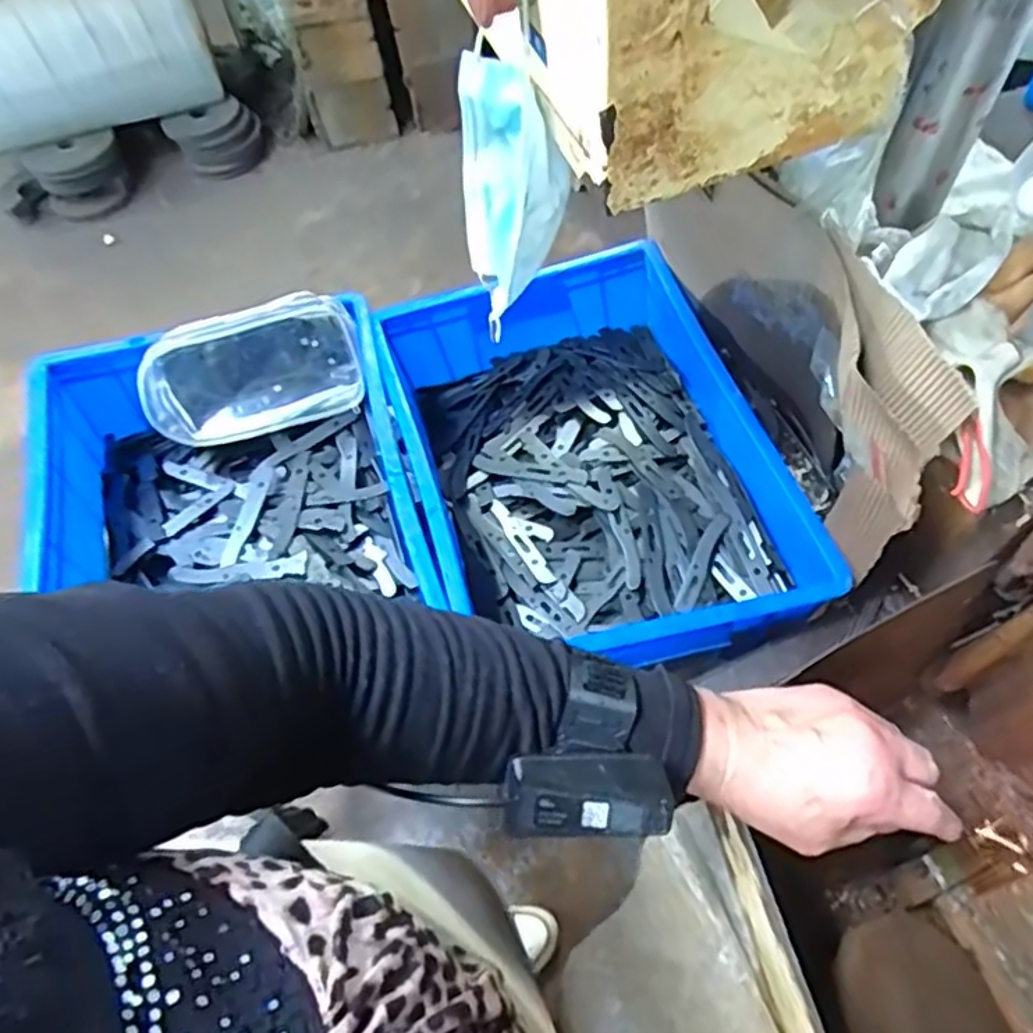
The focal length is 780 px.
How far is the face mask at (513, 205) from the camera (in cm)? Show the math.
Opposite edges: (482, 33), (496, 341)
Actual size ≈ 20.8 cm
Size in pixels = sqrt((496 - 482)^2 + (341 - 33)^2) = 308 px
Depth = focal length * actual size / size in pixels = 780 * 20.8 / 308 = 52.7 cm
